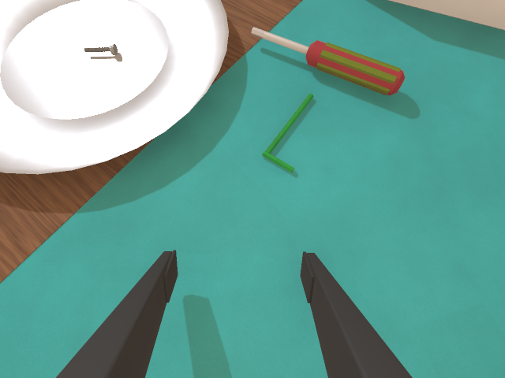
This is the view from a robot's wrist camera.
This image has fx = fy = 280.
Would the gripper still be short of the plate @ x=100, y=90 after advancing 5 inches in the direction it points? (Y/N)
N
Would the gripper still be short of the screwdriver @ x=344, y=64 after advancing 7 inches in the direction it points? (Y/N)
N
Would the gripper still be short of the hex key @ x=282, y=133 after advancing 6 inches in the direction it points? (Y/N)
N
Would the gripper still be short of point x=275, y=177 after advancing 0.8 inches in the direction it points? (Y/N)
Y
